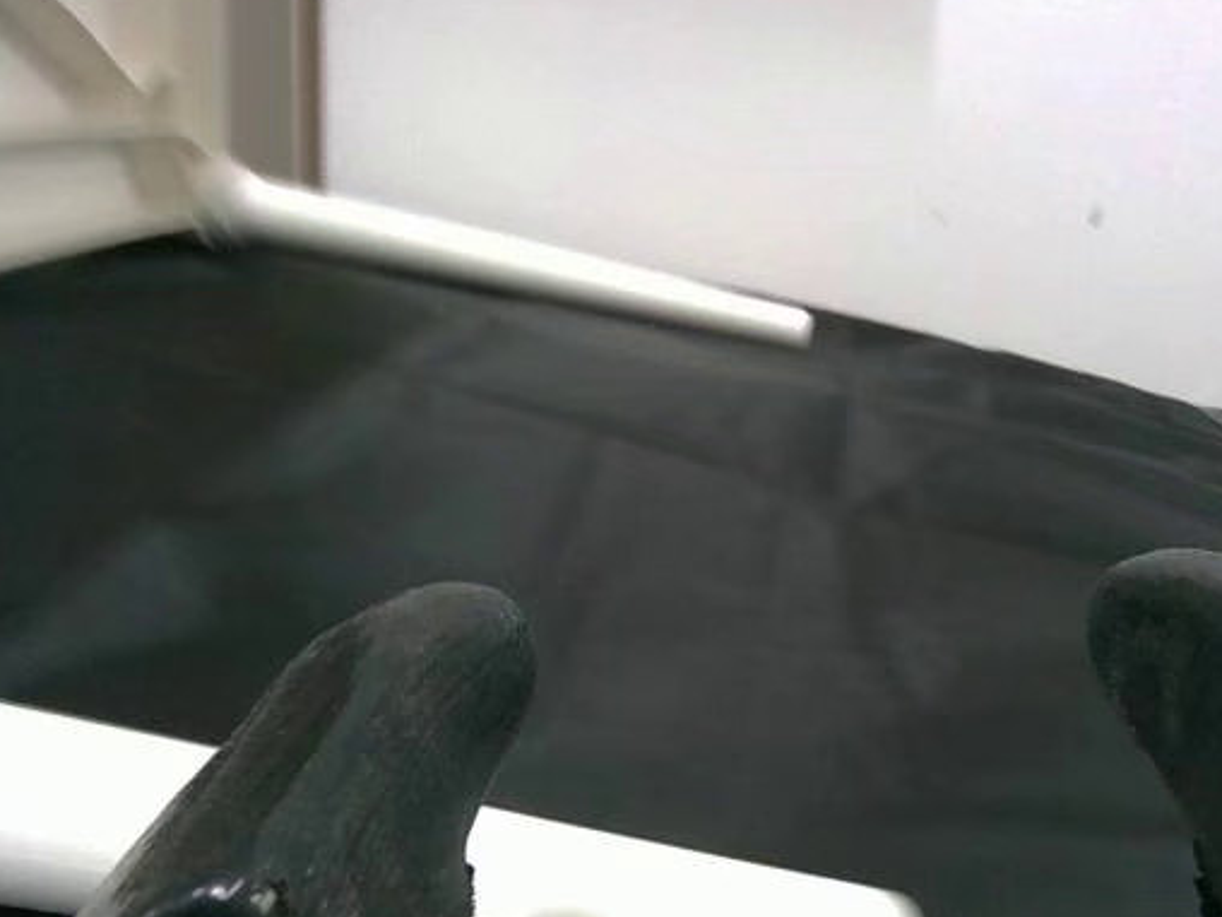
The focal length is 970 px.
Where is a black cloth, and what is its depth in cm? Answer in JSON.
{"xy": [804, 576], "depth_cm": 30.2}
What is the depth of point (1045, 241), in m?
0.650
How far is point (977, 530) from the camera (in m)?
0.368
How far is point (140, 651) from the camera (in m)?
0.204
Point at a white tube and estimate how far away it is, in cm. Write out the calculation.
Location: (246, 208)
Edge pixels: (201, 191), (805, 346)
Size in pixels = sqrt((805 - 201)^2 + (346 - 191)^2) = 624 px
Actual size ≈ 36.3 cm
Distance from the camera = focal length * actual size / size in pixels = 970 * 36.3 / 624 = 56.4 cm
